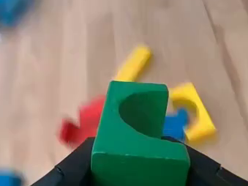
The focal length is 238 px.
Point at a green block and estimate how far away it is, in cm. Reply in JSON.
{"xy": [139, 152], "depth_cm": 7.3}
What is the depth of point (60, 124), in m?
0.342
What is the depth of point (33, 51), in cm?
43.4
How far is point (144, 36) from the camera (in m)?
0.359
